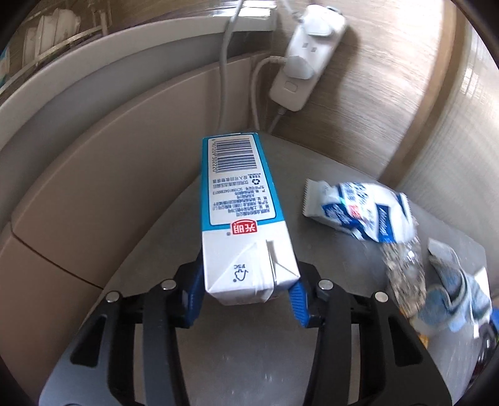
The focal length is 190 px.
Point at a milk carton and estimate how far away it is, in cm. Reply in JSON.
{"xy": [246, 225], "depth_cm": 9.2}
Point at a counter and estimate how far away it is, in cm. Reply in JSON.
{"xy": [249, 354], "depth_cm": 10.3}
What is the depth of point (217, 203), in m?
0.099
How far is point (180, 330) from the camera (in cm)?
11.0
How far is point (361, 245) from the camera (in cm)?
15.3
